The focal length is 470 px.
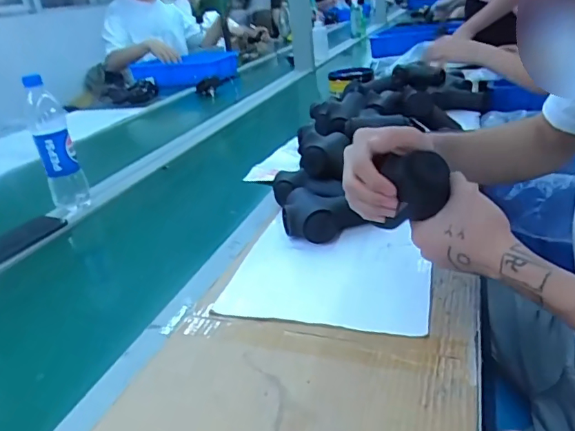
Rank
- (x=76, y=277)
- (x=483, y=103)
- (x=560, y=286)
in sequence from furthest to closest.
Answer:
(x=483, y=103) → (x=76, y=277) → (x=560, y=286)

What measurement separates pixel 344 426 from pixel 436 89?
0.995 metres

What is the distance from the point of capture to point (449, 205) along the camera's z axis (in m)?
0.463

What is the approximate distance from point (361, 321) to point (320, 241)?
4.94 inches

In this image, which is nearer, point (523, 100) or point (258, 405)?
point (258, 405)

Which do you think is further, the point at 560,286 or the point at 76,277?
the point at 76,277

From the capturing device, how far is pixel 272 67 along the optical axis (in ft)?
7.906

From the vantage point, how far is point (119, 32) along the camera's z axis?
2.267 metres

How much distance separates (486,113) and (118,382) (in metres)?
1.043

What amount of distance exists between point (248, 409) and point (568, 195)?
0.597 m

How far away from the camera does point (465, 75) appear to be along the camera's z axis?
1.325 meters

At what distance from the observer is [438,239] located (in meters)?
0.476

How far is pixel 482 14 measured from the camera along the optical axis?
7.071 feet

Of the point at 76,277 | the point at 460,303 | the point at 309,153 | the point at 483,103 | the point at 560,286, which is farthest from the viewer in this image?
the point at 483,103

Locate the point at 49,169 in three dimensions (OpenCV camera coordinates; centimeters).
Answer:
(-41.6, -8.1, 82.9)

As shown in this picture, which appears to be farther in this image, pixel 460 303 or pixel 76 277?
pixel 76 277

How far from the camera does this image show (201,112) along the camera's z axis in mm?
1878

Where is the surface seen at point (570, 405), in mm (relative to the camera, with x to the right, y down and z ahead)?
(300, 202, 503)

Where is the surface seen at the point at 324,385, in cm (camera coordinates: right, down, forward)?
(3.2, 14.9, 41.4)

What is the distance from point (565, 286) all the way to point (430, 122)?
575 millimetres

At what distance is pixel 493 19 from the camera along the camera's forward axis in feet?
7.735

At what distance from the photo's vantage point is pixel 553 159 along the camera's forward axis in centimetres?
61.8

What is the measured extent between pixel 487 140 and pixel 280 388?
0.391m
